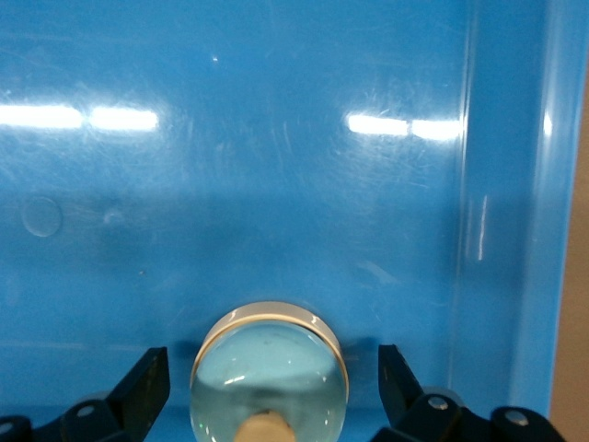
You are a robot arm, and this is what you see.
**dist the spot at (236,399) to the spot at (46,251), in inches? Reply in plain English.**
3.9 inches

**What depth does the camera see the spot at (239,108) at, in inches? Reply in plain English.**
Looks like 5.5 inches.

**The spot at (284,217) — depth, in inches? Reply in plain English.**
The camera is 5.7 inches from the spot at (284,217).

**How distant is the spot at (115,261) from the spot at (433,143), in inches? Reply in plain English.**
About 5.5 inches, straight-line.

**Is the spot at (115,261) less than 9 inches from the camera? Return a boolean.**
true

**Say which is nearer to the lens: the spot at (46,251) or the spot at (236,399). Reply in plain English.**
The spot at (236,399) is nearer.

**How far does the camera sit from the spot at (251,194), in inches? Reply in plain English.**
I'd say 5.7 inches.

